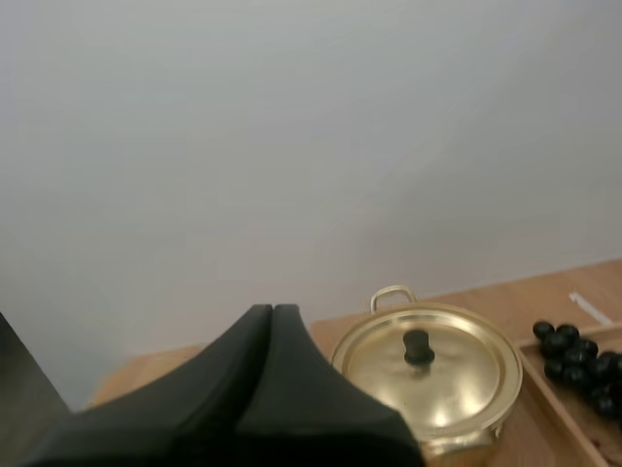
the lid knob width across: 20 mm
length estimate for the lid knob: 32 mm
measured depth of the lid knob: 337 mm
